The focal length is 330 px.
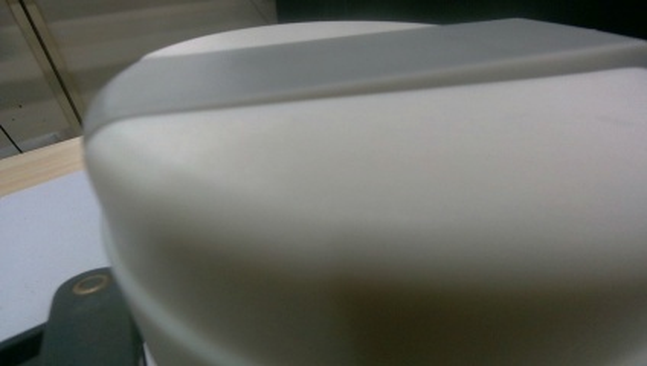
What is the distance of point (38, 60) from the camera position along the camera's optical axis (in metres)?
1.004

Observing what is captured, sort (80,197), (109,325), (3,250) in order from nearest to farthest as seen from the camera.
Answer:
(109,325) → (3,250) → (80,197)

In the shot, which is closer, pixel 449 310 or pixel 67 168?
pixel 449 310

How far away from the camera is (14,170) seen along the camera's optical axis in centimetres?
26.9

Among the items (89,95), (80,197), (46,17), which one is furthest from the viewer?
(89,95)

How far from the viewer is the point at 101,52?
1109 mm

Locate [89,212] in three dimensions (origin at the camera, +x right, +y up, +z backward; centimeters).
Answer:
(-14.2, -1.8, -19.9)

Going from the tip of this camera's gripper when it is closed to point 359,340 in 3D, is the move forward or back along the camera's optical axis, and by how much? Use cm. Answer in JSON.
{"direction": "back", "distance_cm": 6.2}

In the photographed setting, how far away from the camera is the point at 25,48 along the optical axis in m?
0.973

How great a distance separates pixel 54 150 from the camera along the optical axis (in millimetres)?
293

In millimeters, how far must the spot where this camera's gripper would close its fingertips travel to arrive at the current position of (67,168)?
273

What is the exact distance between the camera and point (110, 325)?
4.8 cm

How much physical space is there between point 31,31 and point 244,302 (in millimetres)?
1331

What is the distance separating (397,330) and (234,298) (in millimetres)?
27

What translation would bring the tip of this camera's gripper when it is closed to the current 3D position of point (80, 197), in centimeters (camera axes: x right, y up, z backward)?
(-16.5, -0.2, -9.6)

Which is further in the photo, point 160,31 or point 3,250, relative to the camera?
point 160,31

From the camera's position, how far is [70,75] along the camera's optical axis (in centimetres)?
107.8

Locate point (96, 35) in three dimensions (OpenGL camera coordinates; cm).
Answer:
(-74.7, 48.6, -108.1)

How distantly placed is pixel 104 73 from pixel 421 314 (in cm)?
139.4

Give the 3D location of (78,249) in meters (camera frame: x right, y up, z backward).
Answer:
(-0.132, -0.035, -0.176)

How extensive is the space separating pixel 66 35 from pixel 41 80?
0.519 feet

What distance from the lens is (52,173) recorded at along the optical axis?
0.875ft

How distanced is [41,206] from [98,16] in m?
1.169

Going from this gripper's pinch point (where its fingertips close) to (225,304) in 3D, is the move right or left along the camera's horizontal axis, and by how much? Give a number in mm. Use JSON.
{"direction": "left", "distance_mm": 26}

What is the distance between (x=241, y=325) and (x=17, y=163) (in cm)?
33.0

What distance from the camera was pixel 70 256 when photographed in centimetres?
17.2

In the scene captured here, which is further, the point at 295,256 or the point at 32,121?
the point at 32,121
